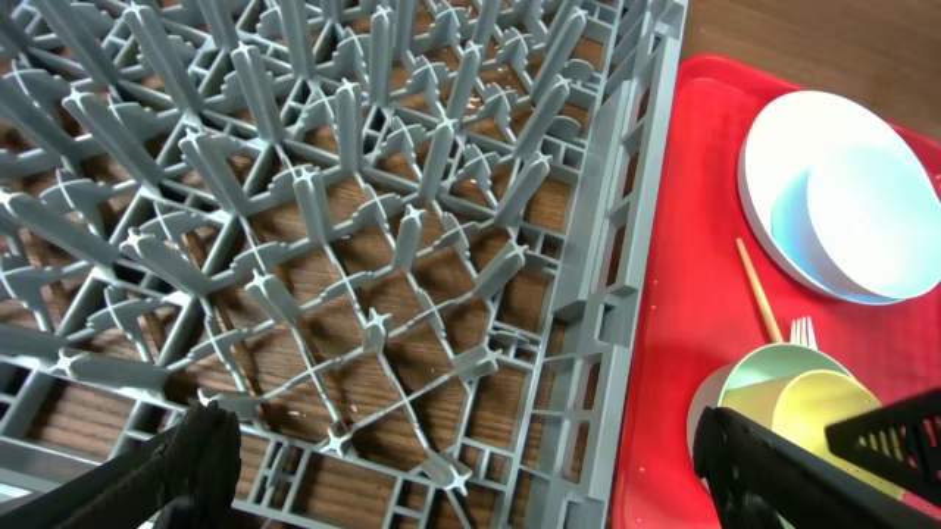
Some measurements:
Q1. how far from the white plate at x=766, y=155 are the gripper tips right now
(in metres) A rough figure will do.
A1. 0.39

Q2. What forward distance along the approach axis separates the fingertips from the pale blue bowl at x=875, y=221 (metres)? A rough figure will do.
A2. 0.27

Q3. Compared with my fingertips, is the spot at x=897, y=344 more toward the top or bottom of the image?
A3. top

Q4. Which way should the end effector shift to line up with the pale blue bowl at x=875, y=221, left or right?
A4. right

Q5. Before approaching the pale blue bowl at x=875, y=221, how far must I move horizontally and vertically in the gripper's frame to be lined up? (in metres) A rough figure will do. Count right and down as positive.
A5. [0.31, 0.06]

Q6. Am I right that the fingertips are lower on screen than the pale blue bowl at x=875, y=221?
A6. yes

